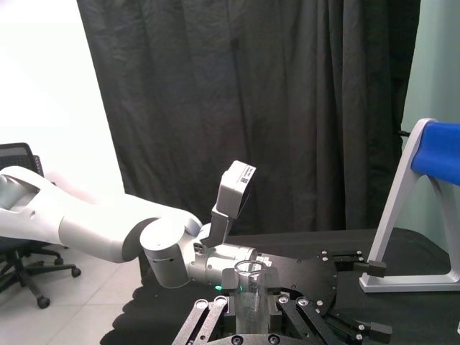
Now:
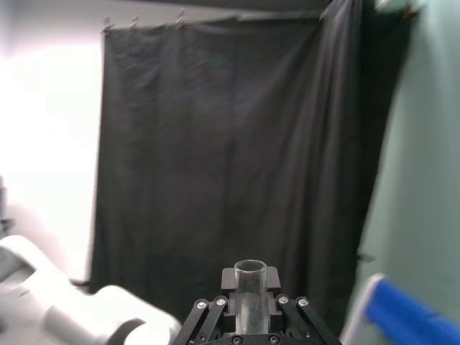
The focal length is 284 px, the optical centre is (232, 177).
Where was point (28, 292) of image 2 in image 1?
[35, 211]
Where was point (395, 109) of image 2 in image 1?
out of view
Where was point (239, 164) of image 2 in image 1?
[248, 65]
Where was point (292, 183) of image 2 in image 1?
[310, 70]
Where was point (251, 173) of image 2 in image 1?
[262, 72]
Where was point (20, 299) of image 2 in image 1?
[32, 217]
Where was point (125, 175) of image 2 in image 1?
[133, 108]
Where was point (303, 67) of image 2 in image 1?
out of view
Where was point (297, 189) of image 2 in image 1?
[316, 74]
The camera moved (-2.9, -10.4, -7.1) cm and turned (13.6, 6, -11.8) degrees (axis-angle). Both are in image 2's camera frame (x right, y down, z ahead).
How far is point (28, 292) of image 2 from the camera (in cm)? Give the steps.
In image 1: (35, 211)
Lens distortion: small
With the camera's turn undone = (35, 211) rotated by (-13.6, -6, 11.8) degrees = (-33, 237)
Disparity in x = -33 - 28 = -61 px
Pixels from centre = -33 - 232 = -265 px
Depth = (focal length * move right - pixels from centre * move ahead) / disparity = (284 * (-2.9) - (-265) * (-7.1)) / (-61) = (-823.6 - 1881.5) / (-61) = -2705.1 / (-61) = 44.3 cm
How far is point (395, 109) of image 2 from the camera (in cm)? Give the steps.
In image 1: out of view, so can't triangulate
Estimated depth ~ 118.8 cm
